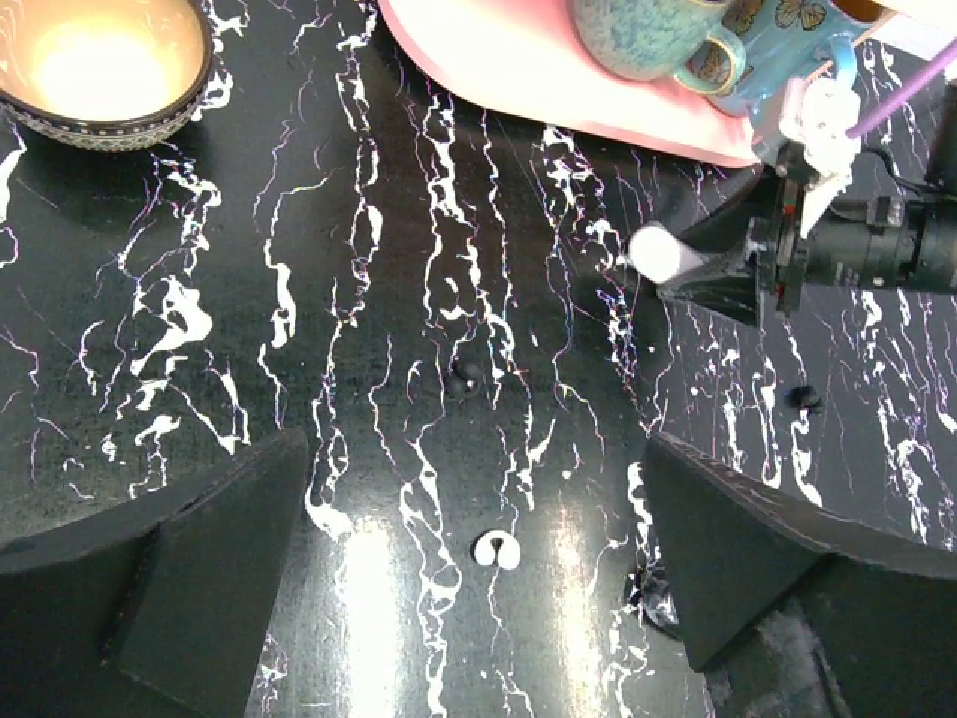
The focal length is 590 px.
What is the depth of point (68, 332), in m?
0.299
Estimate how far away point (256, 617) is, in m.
0.116
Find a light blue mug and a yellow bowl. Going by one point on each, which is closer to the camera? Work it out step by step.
Light blue mug: at (639, 38), depth ≈ 41.2 cm
Yellow bowl: at (108, 75), depth ≈ 31.2 cm
Comparison: 31.2 < 41.2
Answer: yellow bowl
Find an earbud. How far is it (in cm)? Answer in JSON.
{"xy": [497, 546], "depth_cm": 36.1}
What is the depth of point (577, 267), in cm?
44.0
